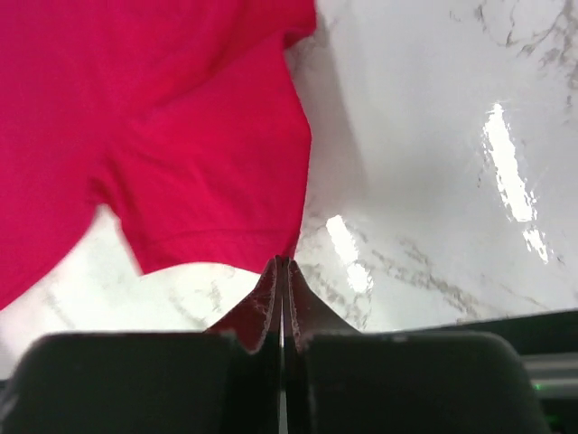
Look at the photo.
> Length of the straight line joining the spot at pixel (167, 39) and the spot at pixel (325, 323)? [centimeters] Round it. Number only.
18
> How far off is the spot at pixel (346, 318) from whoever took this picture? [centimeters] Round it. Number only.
21
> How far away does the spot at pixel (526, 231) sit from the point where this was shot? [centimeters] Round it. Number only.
15
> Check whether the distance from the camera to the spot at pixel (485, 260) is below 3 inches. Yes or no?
no
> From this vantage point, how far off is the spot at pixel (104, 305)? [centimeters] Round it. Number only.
30
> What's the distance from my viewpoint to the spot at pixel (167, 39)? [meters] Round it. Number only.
0.19
